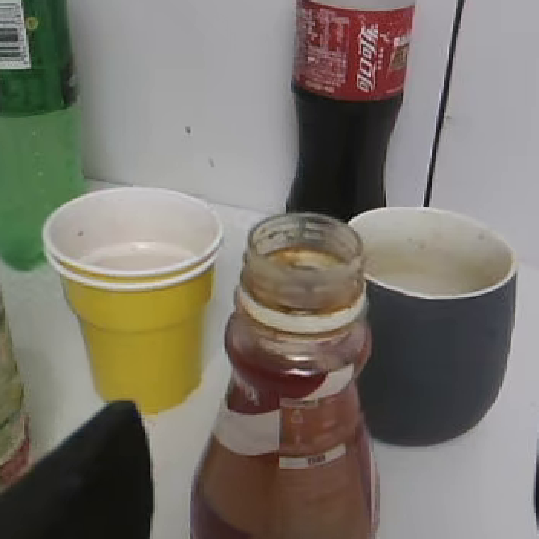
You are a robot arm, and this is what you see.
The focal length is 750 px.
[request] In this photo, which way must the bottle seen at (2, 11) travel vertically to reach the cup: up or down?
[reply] down
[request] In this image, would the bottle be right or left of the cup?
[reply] left
